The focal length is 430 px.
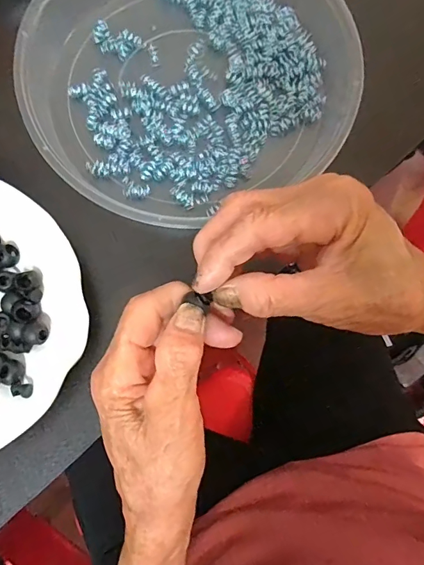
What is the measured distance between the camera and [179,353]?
202 millimetres

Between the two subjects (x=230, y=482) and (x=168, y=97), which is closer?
(x=168, y=97)

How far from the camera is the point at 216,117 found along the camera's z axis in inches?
12.32

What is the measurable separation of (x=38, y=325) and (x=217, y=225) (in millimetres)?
130

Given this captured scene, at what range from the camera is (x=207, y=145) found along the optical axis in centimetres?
30.9

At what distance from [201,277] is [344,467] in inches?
11.89

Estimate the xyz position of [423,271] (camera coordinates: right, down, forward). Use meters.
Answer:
(0.099, -0.005, 0.208)

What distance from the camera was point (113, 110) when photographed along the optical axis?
0.310m

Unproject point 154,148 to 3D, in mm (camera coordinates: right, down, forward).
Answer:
(-42, -97, 305)

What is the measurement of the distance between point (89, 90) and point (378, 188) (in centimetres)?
104.8

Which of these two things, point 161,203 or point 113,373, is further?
point 161,203

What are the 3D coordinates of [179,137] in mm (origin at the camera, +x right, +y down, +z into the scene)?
(-24, -106, 309)

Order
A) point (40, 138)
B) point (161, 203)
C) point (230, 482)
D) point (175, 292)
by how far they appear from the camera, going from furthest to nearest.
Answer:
point (230, 482) > point (161, 203) > point (40, 138) > point (175, 292)

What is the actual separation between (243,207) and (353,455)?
0.321 m

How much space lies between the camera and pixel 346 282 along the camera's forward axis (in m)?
0.200

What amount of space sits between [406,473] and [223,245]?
1.135 ft

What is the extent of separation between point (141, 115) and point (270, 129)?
96 mm

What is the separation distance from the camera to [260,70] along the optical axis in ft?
1.061

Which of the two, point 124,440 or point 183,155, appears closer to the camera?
point 124,440

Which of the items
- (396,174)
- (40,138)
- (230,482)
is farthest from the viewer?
(396,174)

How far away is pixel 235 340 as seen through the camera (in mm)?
236

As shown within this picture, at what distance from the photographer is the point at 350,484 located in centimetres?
39.0

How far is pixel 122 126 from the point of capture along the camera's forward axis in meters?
0.306
